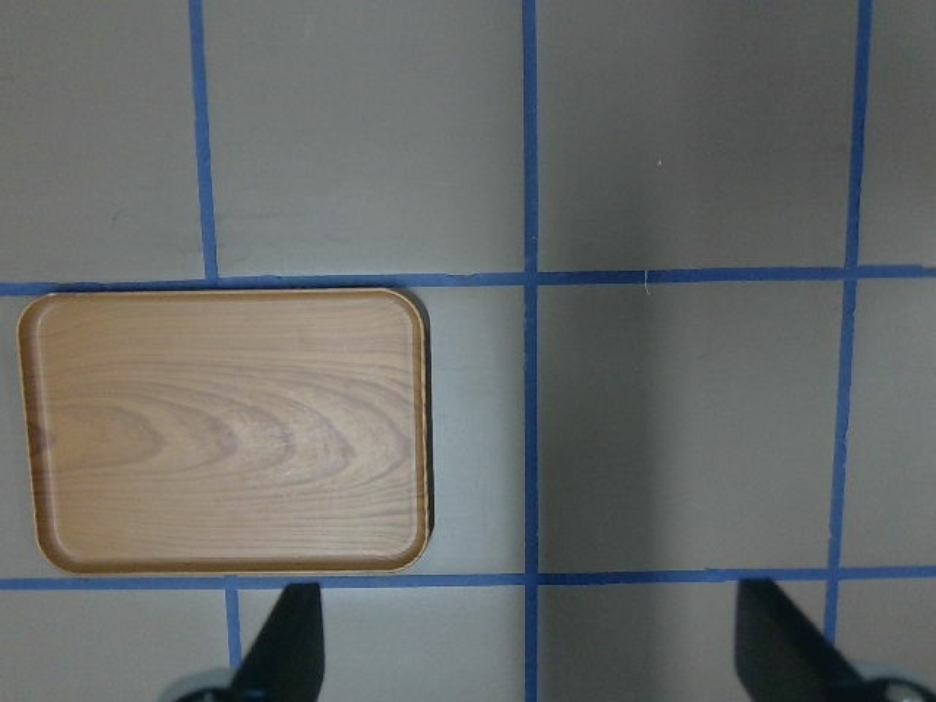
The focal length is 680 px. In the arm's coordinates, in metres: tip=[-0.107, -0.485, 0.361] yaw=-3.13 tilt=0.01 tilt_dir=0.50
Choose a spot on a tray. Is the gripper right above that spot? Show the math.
Tray: pixel (228, 433)
Where the gripper would land: (494, 374)
Error right in the picture: about -0.208 m
Error up in the picture: about -0.045 m
Picture right, in the arm's axes = (cos(yaw), sin(yaw)) = (cos(-3.13), sin(-3.13)) = (-1.000, -0.012)
Picture up, in the arm's axes = (-sin(yaw), cos(yaw)) = (0.012, -1.000)
Move = error right * picture right + error up * picture up = -0.208 * (-1.000, -0.012) + (-0.045) * (0.012, -1.000) = (0.207, 0.047) m
Target = tip + move = (-0.107, -0.485) + (0.207, 0.047) = (0.100, -0.438) m
Distance to move = sqrt(0.207^2 + 0.047^2) = 0.212 m
Lined up (within 0.02 m)? 0.212 >= 0.02, so no
